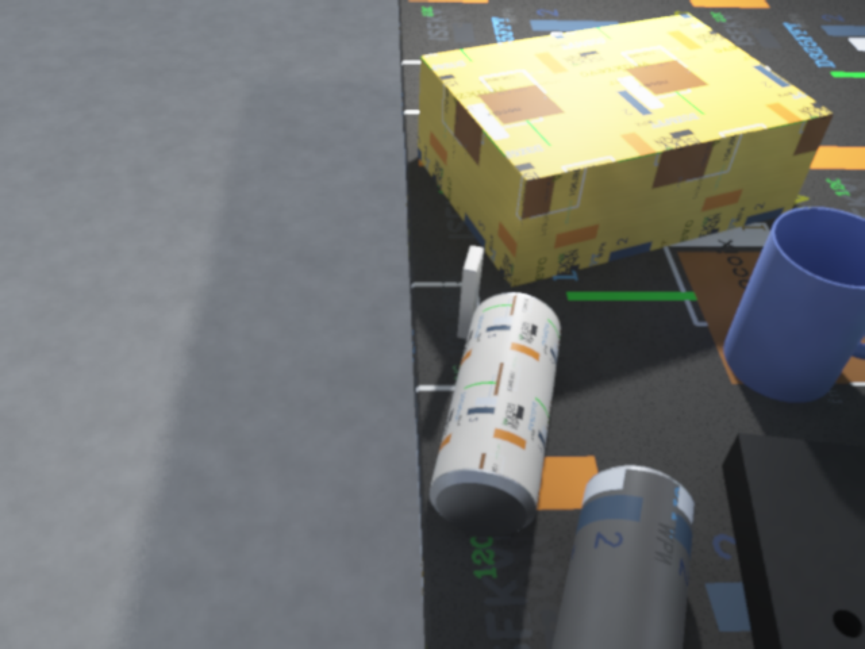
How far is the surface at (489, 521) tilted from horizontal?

90°.

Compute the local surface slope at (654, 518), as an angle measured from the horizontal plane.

10°.

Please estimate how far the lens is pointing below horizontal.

45°.

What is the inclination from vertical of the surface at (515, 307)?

86°.

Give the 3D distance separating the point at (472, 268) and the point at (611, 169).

0.117 metres.

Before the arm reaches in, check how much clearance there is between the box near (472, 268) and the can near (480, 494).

0.006 metres.

